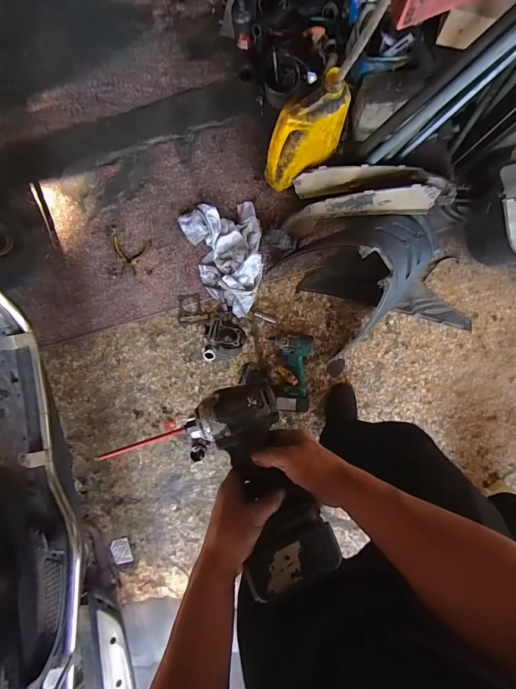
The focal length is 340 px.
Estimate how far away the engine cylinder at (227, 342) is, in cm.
107.5
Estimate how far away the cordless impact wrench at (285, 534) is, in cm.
45.3
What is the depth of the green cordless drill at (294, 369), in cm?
109.0
